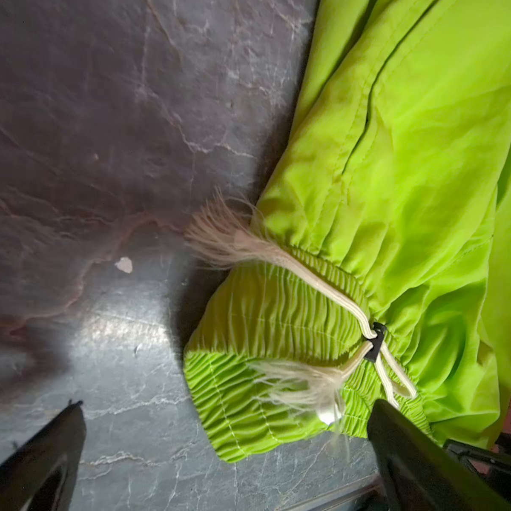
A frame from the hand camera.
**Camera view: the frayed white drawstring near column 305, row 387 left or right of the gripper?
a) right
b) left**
a

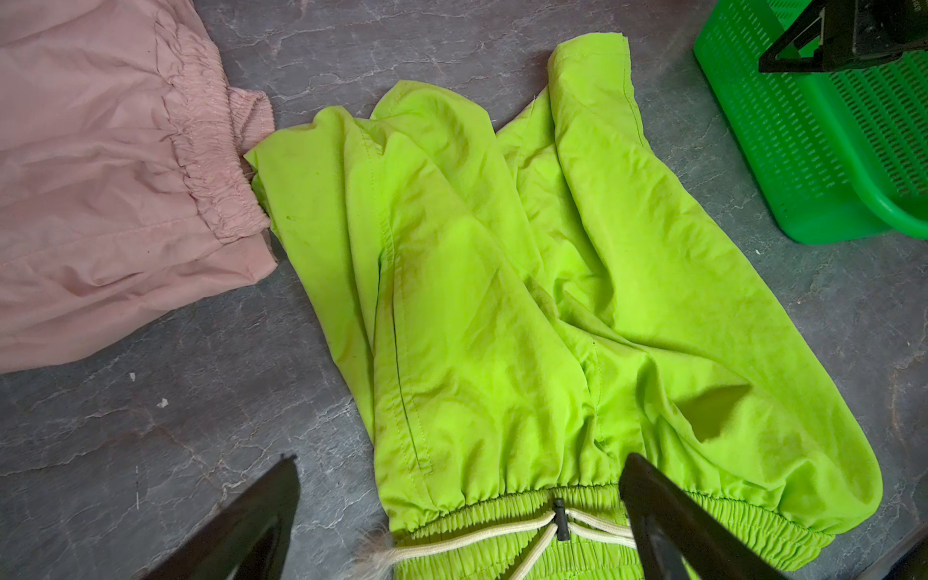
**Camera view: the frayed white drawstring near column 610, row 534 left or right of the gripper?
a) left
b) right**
b

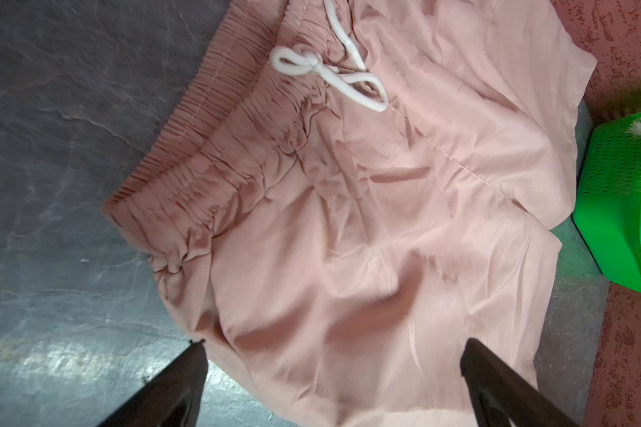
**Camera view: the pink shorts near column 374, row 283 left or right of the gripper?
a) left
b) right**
b

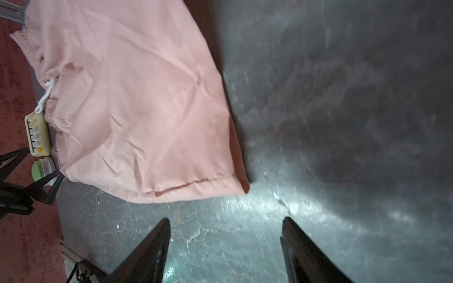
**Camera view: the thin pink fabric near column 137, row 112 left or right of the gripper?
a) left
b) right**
a

